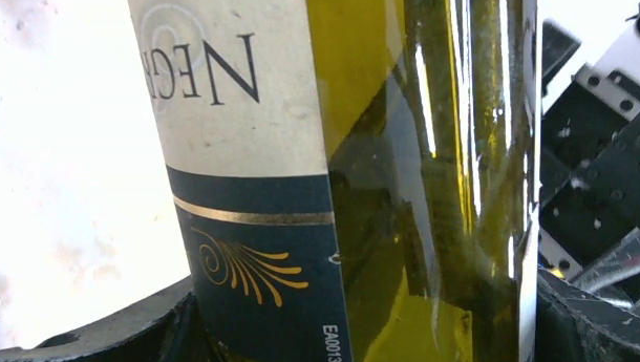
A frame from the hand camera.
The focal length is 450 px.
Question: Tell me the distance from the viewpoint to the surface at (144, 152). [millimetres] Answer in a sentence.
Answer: In camera coordinates, the surface at (144, 152) has a depth of 210 millimetres.

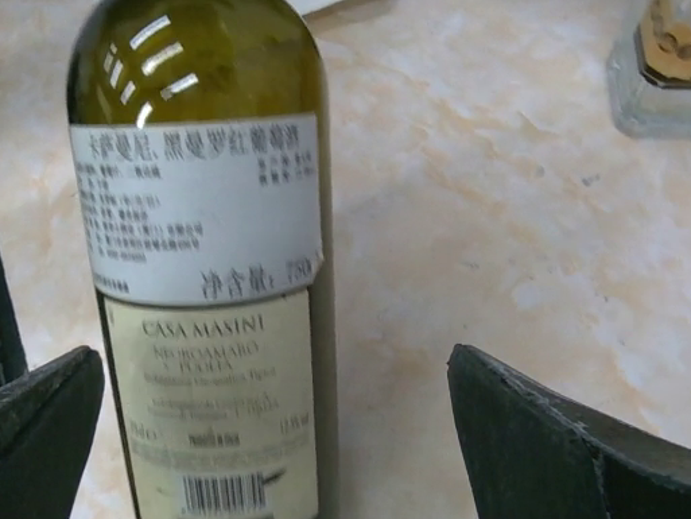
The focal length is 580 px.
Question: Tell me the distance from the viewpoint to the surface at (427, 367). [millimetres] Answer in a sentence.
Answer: In camera coordinates, the surface at (427, 367) has a depth of 281 millimetres.

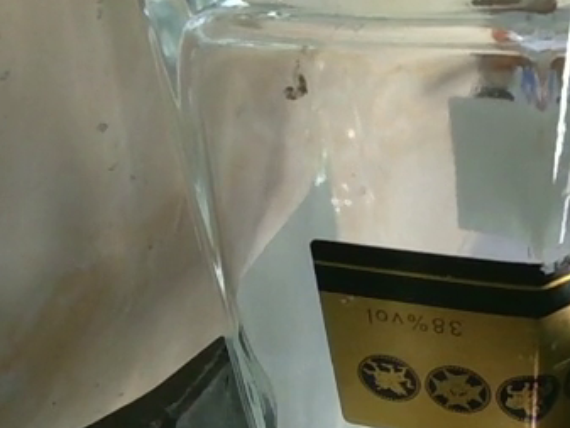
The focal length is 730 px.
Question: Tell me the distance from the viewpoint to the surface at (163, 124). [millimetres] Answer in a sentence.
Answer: In camera coordinates, the surface at (163, 124) has a depth of 128 millimetres.

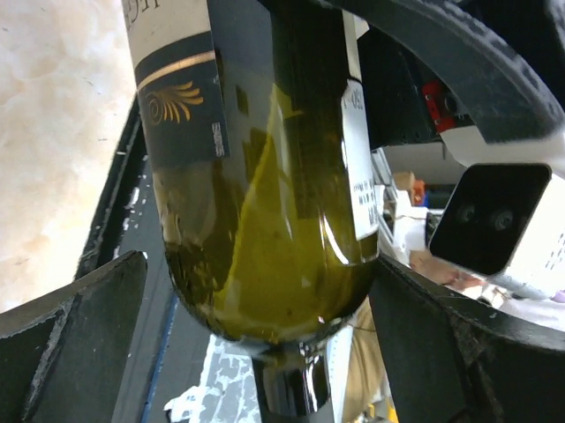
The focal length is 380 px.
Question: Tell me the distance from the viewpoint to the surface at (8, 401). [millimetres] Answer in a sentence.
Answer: In camera coordinates, the surface at (8, 401) has a depth of 64 millimetres.

